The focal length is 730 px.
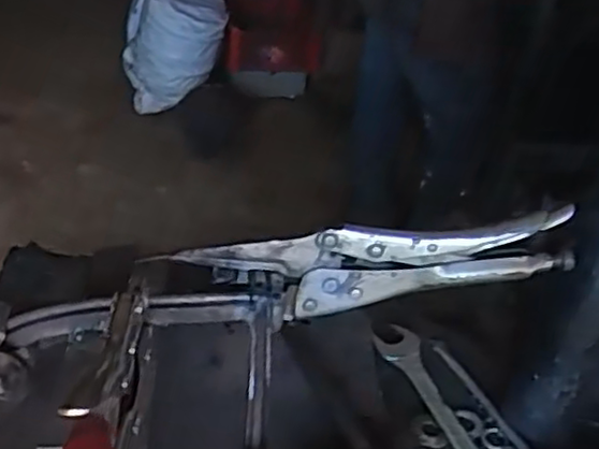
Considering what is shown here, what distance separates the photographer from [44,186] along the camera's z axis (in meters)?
2.12

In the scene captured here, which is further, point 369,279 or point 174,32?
point 174,32

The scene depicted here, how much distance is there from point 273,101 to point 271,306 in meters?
2.17

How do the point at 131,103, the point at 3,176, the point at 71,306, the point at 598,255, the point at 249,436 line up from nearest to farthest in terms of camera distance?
the point at 249,436 → the point at 71,306 → the point at 598,255 → the point at 3,176 → the point at 131,103

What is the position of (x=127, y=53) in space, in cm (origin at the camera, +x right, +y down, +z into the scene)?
(-59.3, -58.9, 249.4)

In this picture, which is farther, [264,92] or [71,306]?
[264,92]

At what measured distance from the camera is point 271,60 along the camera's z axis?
2496 millimetres

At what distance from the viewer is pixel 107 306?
0.36 m

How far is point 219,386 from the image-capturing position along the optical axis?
48.7 centimetres

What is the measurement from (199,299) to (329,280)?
71 millimetres

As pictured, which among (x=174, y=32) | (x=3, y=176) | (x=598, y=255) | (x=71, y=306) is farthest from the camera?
(x=174, y=32)

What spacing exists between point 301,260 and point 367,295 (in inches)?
1.65

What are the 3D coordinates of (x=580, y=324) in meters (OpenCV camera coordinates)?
(0.167, 0.060, 0.435)

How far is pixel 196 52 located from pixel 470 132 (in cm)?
91.8

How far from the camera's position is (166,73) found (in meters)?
2.42

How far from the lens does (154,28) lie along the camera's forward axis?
2.38m

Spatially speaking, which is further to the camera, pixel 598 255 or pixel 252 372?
pixel 598 255

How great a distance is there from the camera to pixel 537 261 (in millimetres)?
391

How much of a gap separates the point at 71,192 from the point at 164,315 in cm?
185.3

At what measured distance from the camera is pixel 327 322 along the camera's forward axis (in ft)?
1.80

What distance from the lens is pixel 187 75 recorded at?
2407 mm

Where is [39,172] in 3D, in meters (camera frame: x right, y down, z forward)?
(-0.768, -0.154, 2.132)

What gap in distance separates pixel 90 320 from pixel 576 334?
0.926 feet
